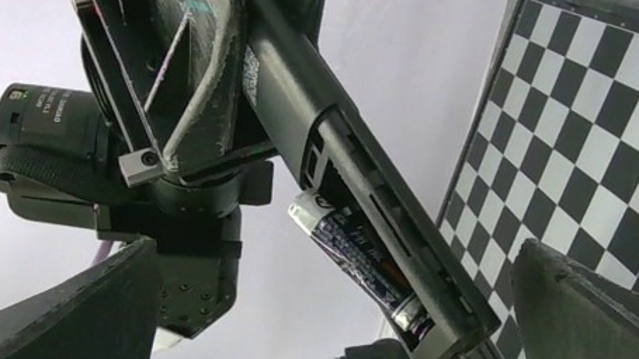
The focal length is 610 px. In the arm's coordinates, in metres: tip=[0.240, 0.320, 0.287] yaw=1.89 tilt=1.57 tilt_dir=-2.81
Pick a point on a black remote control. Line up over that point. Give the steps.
Black remote control: at (274, 68)
Spot straight below the gripper: (336, 251)
Error right in the picture ≈ 0.018 m (measured in the arm's xy plane; from this camera angle, the point appears left of the landing spot)
Error up in the picture ≈ 0.039 m
Picture right, in the arm's axes = (cos(yaw), sin(yaw)) = (cos(1.89), sin(1.89)) = (-0.314, 0.949)
Picture up, in the arm's axes = (-sin(yaw), cos(yaw)) = (-0.949, -0.314)
Move = error right * picture right + error up * picture up = 0.018 * (-0.314, 0.949) + 0.039 * (-0.949, -0.314) = (-0.043, 0.005) m
Goal = tip + move = (0.240, 0.320) + (-0.043, 0.005) = (0.197, 0.325) m
Distance to move = sqrt((-0.043)^2 + 0.005^2) = 0.043 m
Lined up before the move (within 0.02 m)? 0.043 >= 0.02, so no
